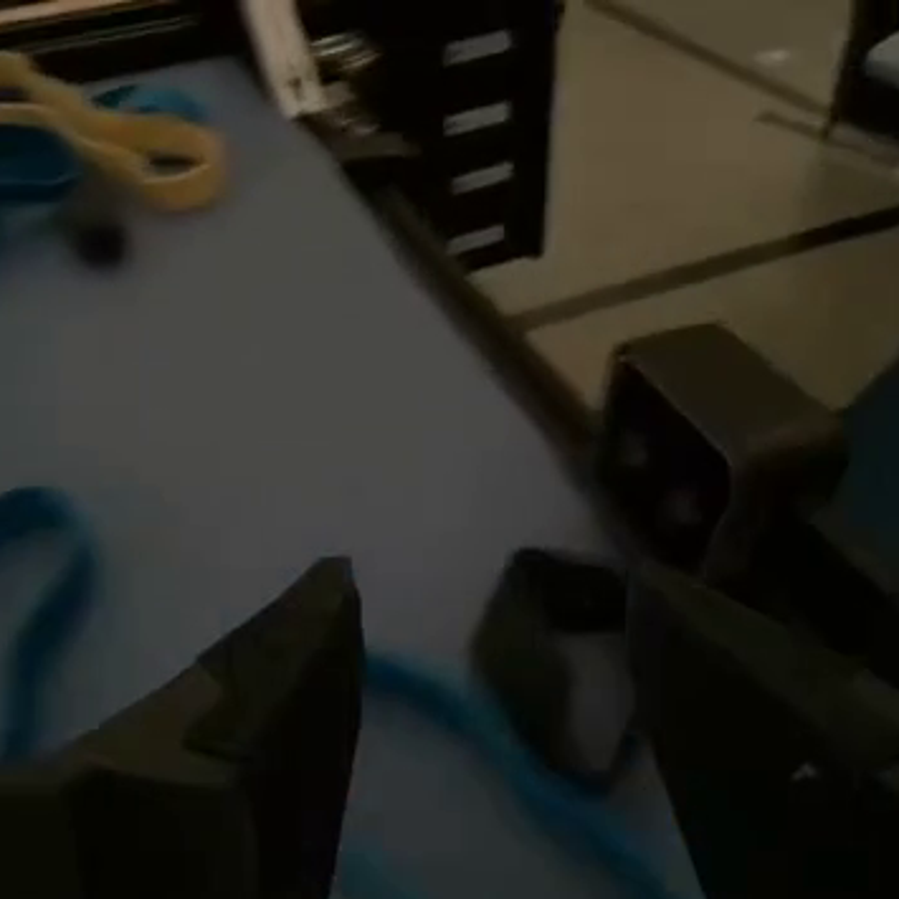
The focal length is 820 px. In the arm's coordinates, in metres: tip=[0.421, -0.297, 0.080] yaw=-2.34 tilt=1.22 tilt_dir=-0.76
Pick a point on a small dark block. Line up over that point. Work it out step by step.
Small dark block: at (715, 457)
Where the gripper would land: (498, 841)
Offset right in the picture ≈ 0.045 m
Offset up in the picture ≈ 0.053 m
Picture right, in the arm's axes = (cos(yaw), sin(yaw)) = (cos(-2.34), sin(-2.34)) = (-0.696, -0.718)
Picture up, in the arm's axes = (-sin(yaw), cos(yaw)) = (0.718, -0.696)
Move = offset right * picture right + offset up * picture up = 0.045 * (-0.696, -0.718) + 0.053 * (0.718, -0.696) = (0.007, -0.069) m
New position = tip + move = (0.421, -0.297) + (0.007, -0.069) = (0.428, -0.366) m
Distance to move = sqrt(0.007^2 + (-0.069)^2) = 0.069 m
Lined up before the move (within 0.02 m)? 0.069 >= 0.02, so no
